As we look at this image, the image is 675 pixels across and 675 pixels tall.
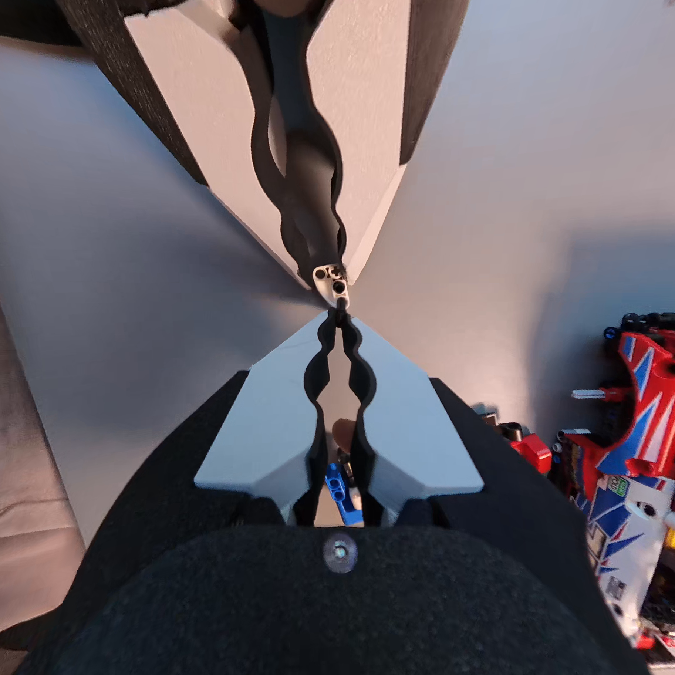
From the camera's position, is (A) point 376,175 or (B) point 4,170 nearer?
(A) point 376,175

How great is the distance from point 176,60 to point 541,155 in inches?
6.14

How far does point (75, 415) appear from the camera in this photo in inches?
6.85

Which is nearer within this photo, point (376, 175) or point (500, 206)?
point (376, 175)

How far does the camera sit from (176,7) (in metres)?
0.07

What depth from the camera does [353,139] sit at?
89 millimetres

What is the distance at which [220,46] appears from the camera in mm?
75

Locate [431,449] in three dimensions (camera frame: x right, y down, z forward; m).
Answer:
(0.023, 0.027, 0.070)

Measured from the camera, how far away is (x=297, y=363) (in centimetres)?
9.9

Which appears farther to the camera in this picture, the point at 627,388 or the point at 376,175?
the point at 627,388

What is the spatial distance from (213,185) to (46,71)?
113mm

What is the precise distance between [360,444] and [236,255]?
12.1 centimetres

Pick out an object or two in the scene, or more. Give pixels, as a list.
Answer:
- short black pin [340,304]

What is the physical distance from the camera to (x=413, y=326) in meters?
0.16

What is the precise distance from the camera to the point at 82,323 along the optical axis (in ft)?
0.53

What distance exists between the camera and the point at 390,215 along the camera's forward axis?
151mm

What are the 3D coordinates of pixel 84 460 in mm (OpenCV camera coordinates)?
(-151, 75, 181)

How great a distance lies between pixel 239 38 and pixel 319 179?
0.227ft
